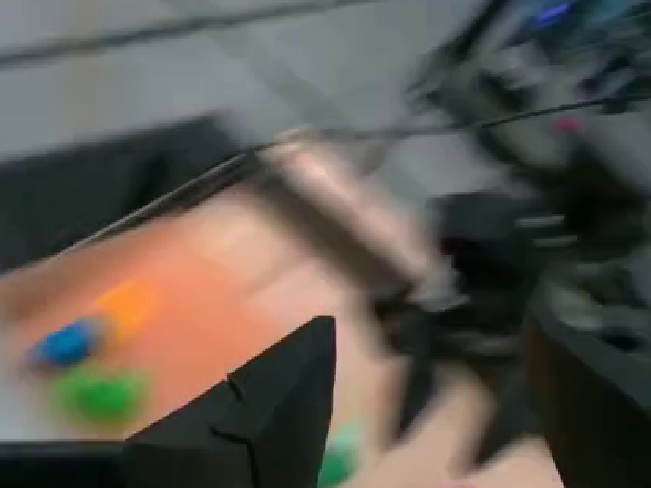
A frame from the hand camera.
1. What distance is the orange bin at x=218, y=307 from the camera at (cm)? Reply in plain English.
Its depth is about 54 cm.
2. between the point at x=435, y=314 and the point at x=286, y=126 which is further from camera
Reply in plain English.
That would be the point at x=286, y=126.
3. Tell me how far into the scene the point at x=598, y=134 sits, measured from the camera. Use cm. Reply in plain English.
27 cm, roughly.
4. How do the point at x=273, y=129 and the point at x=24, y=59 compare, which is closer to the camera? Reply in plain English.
It looks like the point at x=24, y=59 is nearer.
